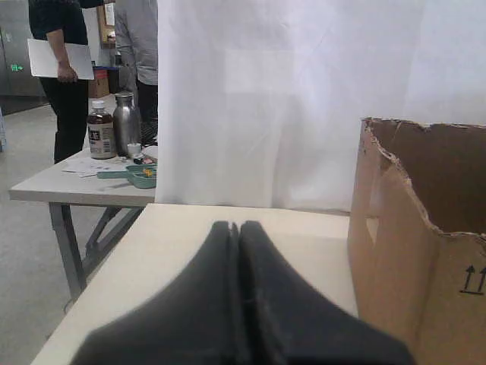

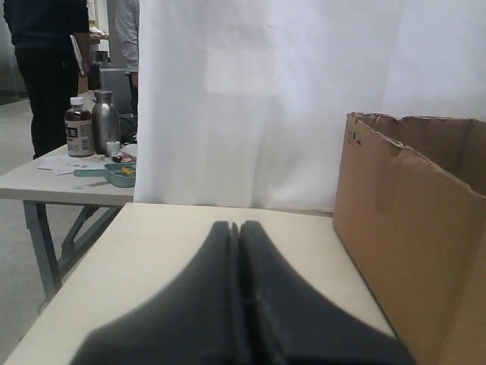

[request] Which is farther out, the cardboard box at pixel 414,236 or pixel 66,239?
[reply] pixel 66,239
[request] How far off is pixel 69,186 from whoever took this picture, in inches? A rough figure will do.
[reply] 32in
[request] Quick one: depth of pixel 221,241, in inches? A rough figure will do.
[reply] 4in
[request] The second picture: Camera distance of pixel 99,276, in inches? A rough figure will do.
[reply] 20in
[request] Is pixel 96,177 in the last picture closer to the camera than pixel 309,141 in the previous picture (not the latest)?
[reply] no
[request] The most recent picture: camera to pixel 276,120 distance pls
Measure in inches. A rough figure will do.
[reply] 26in
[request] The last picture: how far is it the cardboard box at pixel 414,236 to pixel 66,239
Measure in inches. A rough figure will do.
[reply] 36in
